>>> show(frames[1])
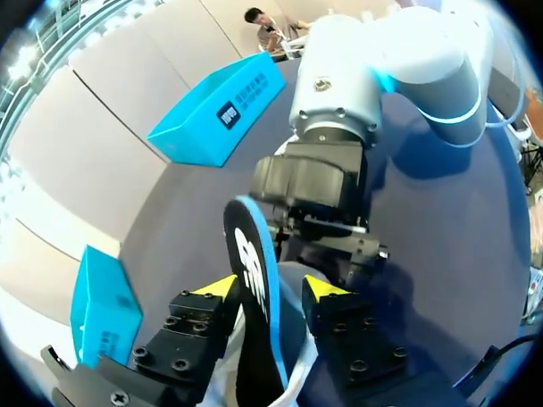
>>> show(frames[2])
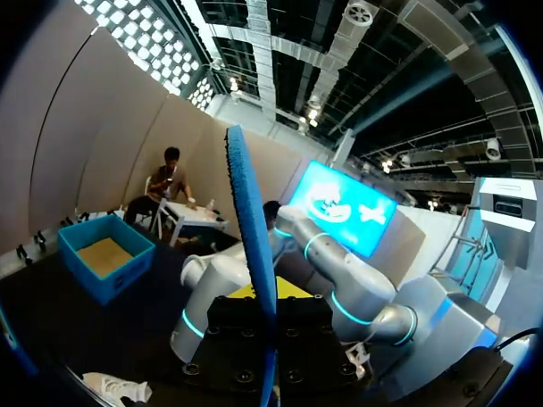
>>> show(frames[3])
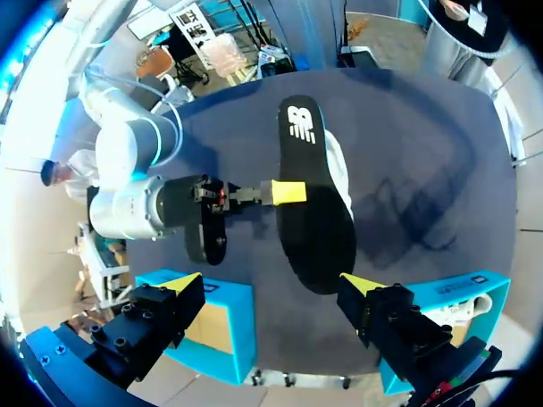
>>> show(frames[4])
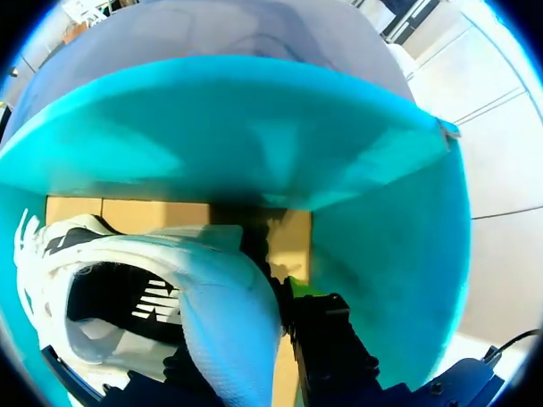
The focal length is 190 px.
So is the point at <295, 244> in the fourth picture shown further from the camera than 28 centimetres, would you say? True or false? false
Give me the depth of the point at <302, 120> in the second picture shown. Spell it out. six hundred seventy-three centimetres
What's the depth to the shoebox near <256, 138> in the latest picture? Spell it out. five centimetres
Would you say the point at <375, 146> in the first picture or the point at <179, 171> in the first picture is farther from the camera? the point at <179, 171> in the first picture
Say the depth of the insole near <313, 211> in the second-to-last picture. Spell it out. twenty-one centimetres
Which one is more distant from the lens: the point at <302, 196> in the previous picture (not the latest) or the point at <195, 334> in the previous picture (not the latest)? the point at <195, 334> in the previous picture (not the latest)
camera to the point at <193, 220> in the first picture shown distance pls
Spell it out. thirty-eight centimetres
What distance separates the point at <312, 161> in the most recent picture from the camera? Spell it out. six centimetres
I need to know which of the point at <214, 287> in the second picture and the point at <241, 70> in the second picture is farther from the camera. the point at <241, 70> in the second picture
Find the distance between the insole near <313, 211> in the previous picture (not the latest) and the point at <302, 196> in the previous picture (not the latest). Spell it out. two centimetres
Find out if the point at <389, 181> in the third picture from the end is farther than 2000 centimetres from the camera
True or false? false
